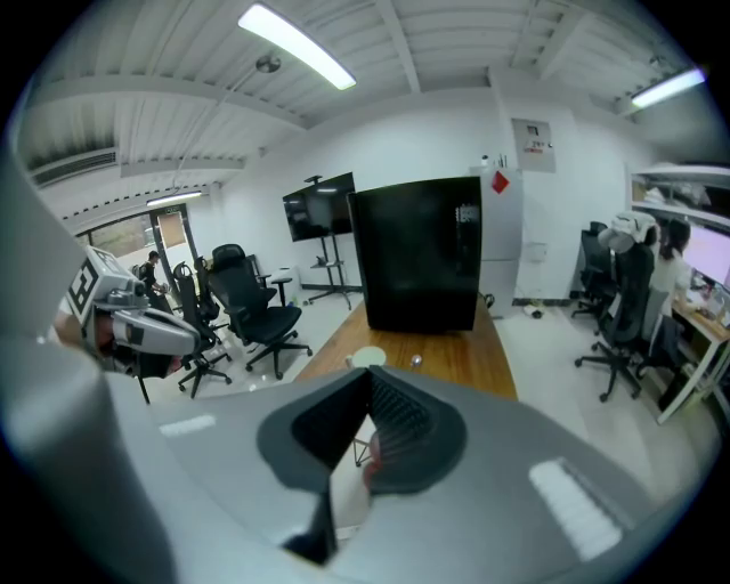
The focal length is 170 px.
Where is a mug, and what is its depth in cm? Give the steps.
Location: (367, 356)
Edges: (347, 357), (386, 357)
Apparent size = 386 - 347 = 39 px
Physical size ≈ 9.7 cm
Depth = focal length · physical size / apparent size = 170 · 9.7 / 39 = 42.3 cm
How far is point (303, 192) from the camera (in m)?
2.14
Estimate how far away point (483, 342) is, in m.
0.48
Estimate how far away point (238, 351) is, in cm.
163.3
